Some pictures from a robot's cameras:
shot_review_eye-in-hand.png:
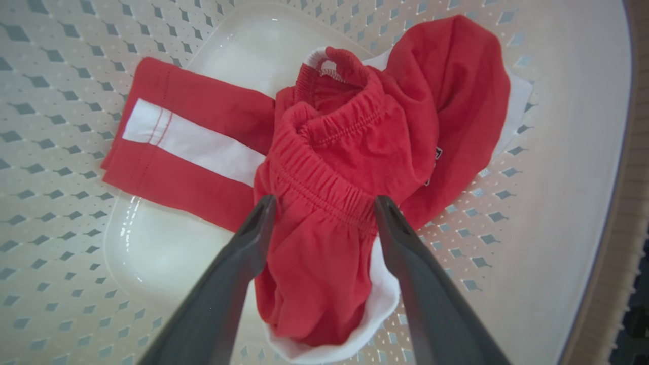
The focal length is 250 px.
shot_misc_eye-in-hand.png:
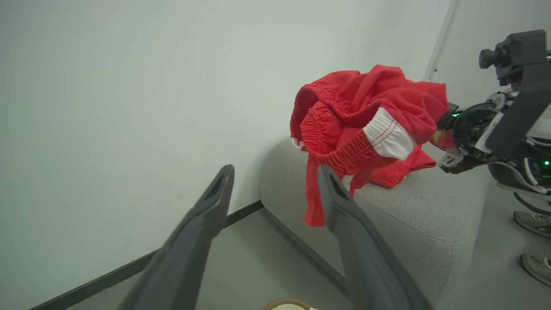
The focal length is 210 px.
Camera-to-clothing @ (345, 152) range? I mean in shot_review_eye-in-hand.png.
The camera is 12.6 cm from the clothing @ (345, 152).
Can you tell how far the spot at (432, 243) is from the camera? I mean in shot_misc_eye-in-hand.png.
Roughly 39.2 cm.
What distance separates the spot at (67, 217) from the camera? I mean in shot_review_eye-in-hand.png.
Roughly 13.4 cm from the viewpoint.
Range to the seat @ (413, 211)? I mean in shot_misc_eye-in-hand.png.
The camera is 43.0 cm from the seat @ (413, 211).
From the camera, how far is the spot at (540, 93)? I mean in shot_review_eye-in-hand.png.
I'd say 11.6 cm.
